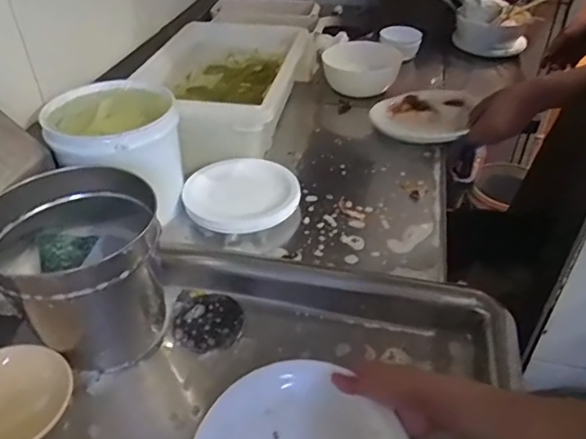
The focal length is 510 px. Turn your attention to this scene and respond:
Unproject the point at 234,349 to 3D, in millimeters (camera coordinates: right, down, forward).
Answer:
(-77, 174, 683)

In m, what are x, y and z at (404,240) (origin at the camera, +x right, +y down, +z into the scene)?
(0.173, 0.032, 0.795)

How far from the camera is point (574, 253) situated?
881 mm

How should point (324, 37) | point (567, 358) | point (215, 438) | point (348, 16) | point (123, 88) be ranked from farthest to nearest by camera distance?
point (348, 16), point (324, 37), point (567, 358), point (123, 88), point (215, 438)

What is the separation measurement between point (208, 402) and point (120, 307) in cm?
16.7

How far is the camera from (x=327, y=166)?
3.250 ft

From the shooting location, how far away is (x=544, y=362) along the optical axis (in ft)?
3.417

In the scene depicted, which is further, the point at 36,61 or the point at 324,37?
the point at 324,37

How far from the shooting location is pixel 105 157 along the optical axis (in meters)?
0.699

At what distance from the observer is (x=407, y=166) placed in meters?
1.005

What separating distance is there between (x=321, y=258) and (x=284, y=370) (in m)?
0.216

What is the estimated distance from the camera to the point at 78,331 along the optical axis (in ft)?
2.042

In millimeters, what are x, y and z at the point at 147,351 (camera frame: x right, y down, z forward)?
(-196, 177, 688)

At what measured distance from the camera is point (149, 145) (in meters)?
0.745

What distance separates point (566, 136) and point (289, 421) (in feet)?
2.627

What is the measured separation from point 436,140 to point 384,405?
555 mm

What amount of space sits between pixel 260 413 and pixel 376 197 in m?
0.468

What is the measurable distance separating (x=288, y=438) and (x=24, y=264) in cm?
39.2

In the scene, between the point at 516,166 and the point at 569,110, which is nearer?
the point at 569,110

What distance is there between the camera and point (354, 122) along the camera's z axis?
3.798ft

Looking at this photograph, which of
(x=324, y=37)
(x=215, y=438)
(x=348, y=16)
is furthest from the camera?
(x=348, y=16)

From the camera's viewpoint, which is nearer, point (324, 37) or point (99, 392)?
point (99, 392)

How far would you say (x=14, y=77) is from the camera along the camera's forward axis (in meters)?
0.767
